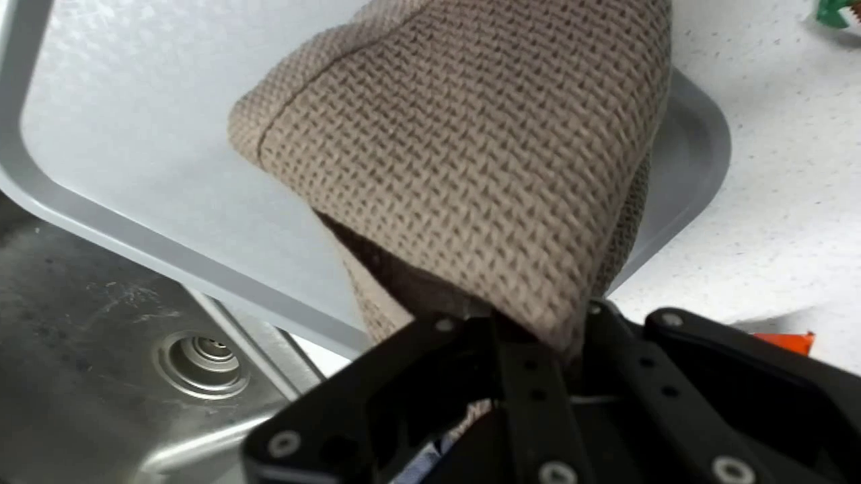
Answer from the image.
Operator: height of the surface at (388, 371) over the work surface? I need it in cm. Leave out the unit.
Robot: 23.4
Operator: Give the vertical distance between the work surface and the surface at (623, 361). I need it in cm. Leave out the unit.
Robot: 23.6
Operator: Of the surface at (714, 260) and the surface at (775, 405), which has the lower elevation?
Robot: surface at (714, 260)
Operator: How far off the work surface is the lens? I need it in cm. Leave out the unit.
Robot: 30.7
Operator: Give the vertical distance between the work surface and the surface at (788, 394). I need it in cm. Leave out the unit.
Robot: 23.9
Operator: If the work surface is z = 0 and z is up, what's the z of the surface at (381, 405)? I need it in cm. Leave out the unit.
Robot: 24.0
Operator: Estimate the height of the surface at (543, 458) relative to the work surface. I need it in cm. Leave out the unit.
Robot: 26.2
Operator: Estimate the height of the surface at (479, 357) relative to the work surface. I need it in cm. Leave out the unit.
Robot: 22.0
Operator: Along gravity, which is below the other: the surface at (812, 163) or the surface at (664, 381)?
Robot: surface at (812, 163)
